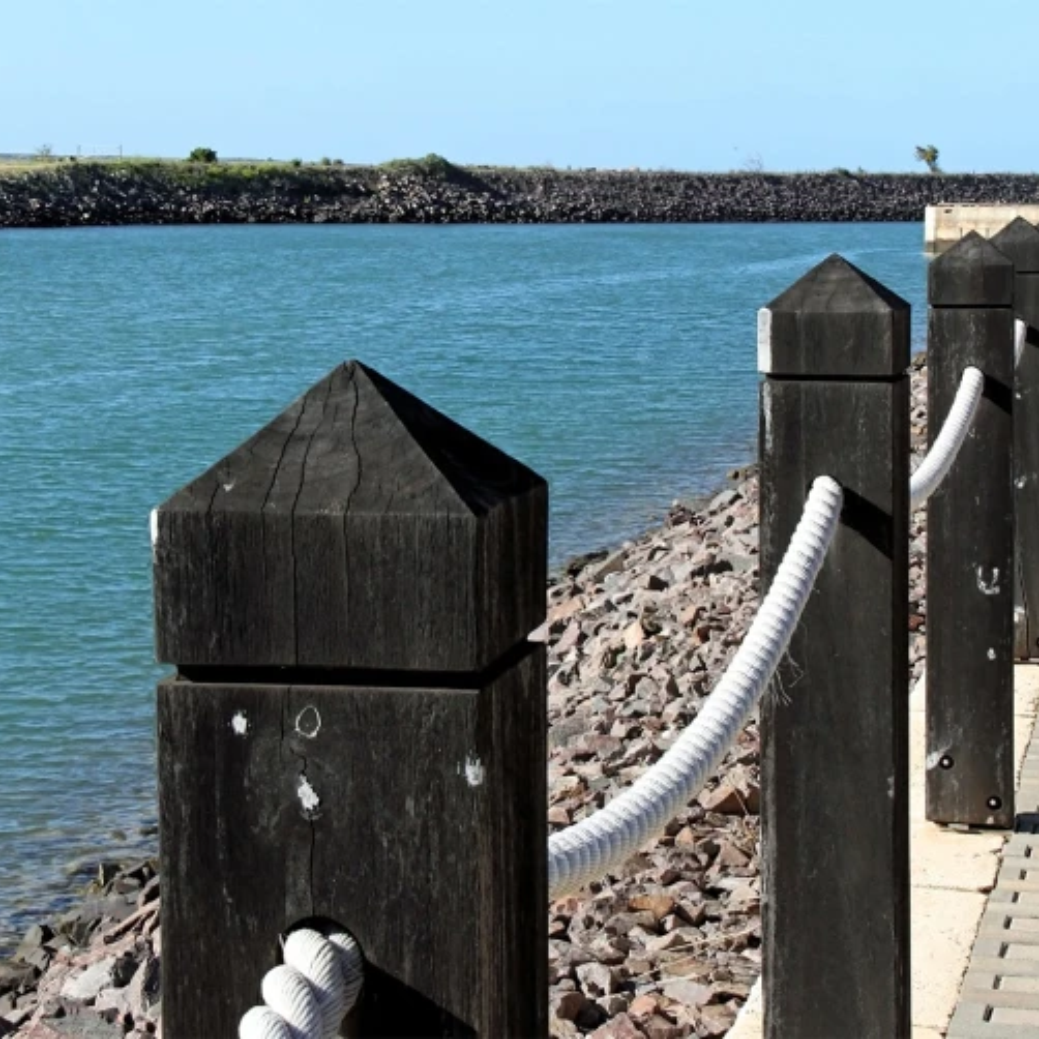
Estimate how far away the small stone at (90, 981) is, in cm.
748.4
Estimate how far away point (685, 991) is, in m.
5.51
